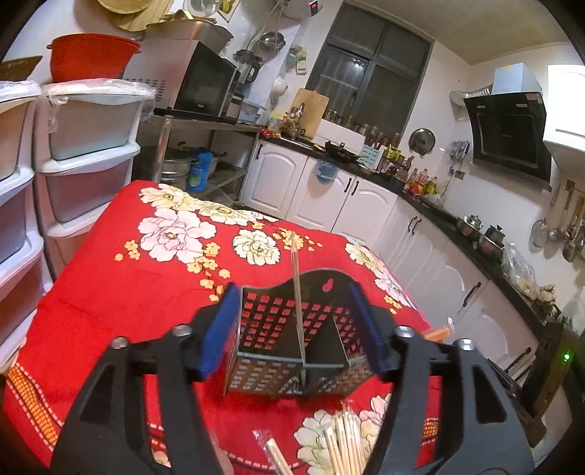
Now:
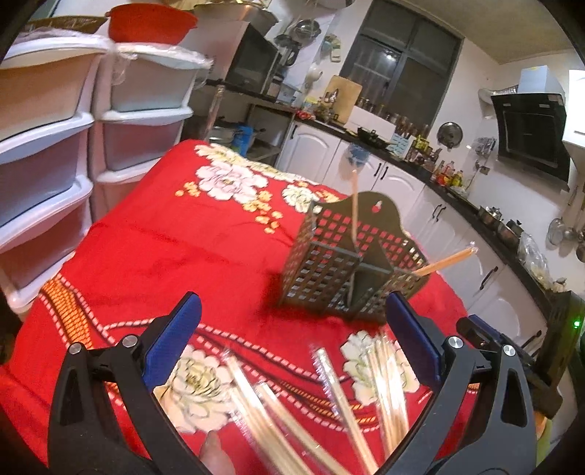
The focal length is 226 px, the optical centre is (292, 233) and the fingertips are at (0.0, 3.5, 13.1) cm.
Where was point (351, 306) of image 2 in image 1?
[306, 388]
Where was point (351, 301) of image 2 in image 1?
[306, 385]
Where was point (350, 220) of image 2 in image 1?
[294, 305]
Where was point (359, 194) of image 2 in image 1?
[302, 277]
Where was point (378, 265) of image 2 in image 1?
[326, 362]
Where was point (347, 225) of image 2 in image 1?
[291, 309]
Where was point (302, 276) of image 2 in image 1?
[239, 375]
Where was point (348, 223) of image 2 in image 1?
[293, 306]
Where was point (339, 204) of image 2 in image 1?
[279, 288]
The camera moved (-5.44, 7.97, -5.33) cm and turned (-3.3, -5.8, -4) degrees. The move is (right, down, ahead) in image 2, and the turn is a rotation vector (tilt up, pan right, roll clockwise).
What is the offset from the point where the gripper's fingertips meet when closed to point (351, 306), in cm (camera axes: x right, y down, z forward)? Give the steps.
Same point in image 1: (306, 388)
Lens distortion: too large to triangulate
Depth ~ 28.8 cm
Right of the camera ~ 8.1 cm
Down from the camera ~ 9.9 cm
From the fingertips = (right, down, depth) - fingertips = (8.1, 9.9, 28.8) - (0.0, 3.5, 13.1) = (8.1, 6.4, 15.7) cm
Would closing now pinch that exact spot? no
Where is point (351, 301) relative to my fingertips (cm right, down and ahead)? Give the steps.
Same point in image 1: (306, 385)
Lens distortion: too large to triangulate
Depth ~ 28.8 cm
Right of the camera ~ 8.1 cm
Down from the camera ~ 9.2 cm
From the fingertips = (right, down, depth) - fingertips = (8.1, 9.2, 28.8) - (0.0, 3.5, 13.1) = (8.1, 5.7, 15.7) cm
Would closing now pinch that exact spot? no
